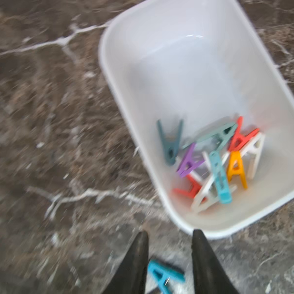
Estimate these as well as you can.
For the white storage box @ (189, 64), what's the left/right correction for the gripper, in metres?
Right 0.027 m

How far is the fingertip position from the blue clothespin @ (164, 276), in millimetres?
147 mm

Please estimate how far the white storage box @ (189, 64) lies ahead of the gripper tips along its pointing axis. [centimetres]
20.6 cm

